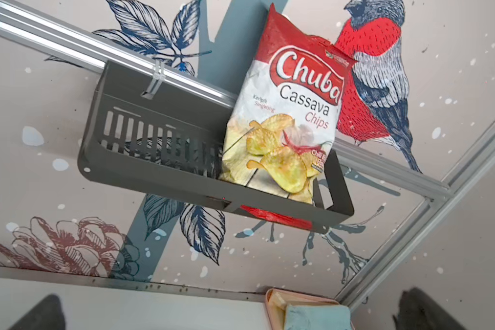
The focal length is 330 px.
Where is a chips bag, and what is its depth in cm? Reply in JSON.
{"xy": [283, 122], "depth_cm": 47.1}
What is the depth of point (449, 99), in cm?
67.1
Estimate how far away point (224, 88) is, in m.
0.541
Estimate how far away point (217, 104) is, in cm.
47.4
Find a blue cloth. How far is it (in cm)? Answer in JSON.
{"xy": [312, 324], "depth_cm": 78.4}
